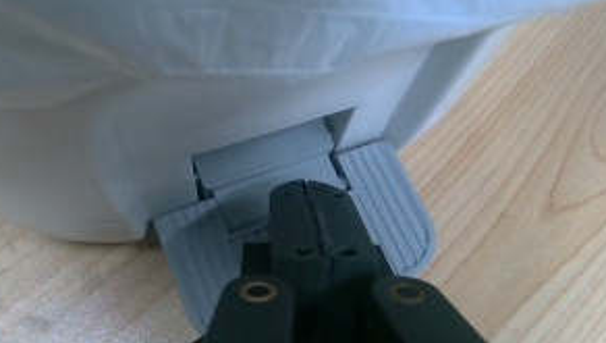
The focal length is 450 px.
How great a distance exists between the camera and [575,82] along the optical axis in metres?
0.171

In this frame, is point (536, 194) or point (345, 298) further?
point (536, 194)

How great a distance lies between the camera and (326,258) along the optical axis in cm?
7.7

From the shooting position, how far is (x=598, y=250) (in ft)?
0.458

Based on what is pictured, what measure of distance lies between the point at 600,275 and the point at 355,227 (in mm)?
92

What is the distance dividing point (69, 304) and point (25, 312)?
1.1 cm

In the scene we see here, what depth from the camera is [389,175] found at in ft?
0.362

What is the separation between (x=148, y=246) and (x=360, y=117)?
0.066 metres

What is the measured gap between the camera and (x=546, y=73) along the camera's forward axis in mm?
171

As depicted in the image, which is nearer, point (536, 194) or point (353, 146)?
point (353, 146)

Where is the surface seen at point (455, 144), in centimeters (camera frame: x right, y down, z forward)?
(4.8, -0.8, 15.0)

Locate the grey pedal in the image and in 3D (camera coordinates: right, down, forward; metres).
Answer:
(384, 217), at (0.018, 0.010, 0.103)

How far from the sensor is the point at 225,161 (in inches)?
3.92

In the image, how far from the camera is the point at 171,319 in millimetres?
110

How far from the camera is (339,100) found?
3.44 inches

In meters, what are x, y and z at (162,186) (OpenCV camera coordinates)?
(-0.027, 0.003, 0.083)

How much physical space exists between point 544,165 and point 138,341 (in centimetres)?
13.4

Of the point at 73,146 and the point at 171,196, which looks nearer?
the point at 73,146
